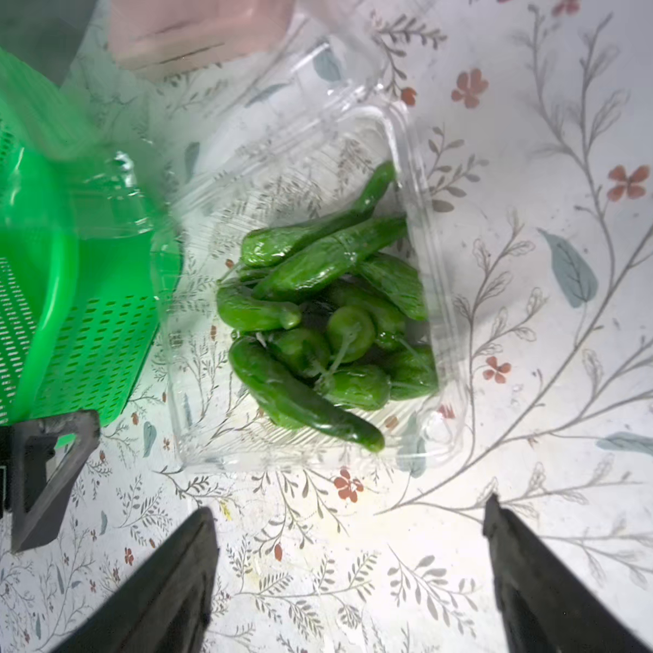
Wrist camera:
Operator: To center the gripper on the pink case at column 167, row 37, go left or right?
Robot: left
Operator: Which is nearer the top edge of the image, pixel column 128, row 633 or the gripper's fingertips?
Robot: the gripper's fingertips
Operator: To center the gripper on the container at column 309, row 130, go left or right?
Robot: left
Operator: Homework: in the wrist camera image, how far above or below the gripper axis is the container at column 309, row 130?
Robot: up: 8.5 cm
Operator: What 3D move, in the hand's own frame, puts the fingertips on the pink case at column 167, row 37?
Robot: left: 12.9 cm, then up: 13.7 cm, then forward: 23.5 cm
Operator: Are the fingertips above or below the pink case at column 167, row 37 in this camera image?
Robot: below
